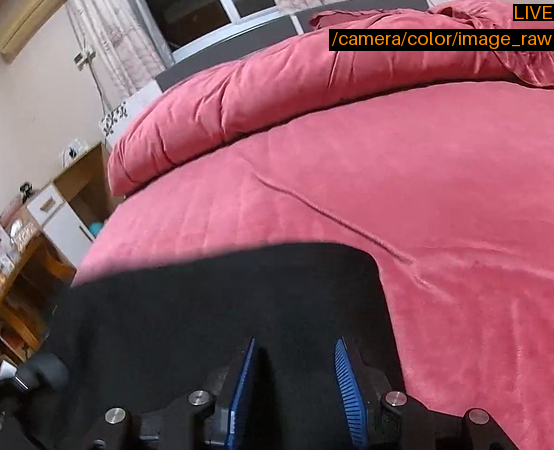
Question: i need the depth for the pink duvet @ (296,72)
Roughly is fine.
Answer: Approximately 56 cm

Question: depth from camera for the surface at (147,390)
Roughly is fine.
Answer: Approximately 17 cm

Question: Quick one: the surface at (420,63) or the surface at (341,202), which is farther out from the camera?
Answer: The surface at (420,63)

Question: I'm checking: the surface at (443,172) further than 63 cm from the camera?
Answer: No

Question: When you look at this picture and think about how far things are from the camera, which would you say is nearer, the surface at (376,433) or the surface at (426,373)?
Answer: The surface at (376,433)

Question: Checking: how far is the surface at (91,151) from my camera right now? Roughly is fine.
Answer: Approximately 181 cm

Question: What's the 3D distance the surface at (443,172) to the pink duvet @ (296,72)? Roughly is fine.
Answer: Approximately 43 cm

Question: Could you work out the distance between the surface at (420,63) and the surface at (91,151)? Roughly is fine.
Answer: Approximately 220 cm

